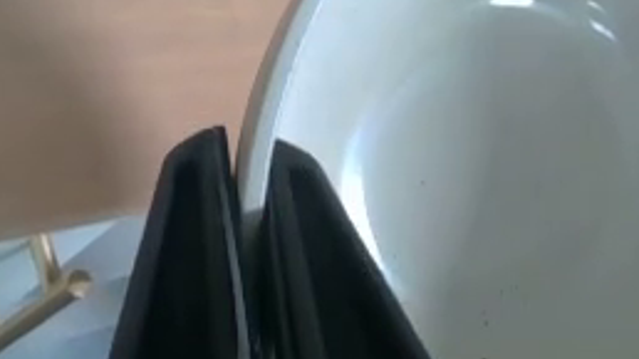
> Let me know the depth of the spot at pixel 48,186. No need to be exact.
About 230 millimeters
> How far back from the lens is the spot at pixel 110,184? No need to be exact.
About 245 millimeters
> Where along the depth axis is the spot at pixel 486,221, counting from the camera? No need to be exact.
About 168 millimeters
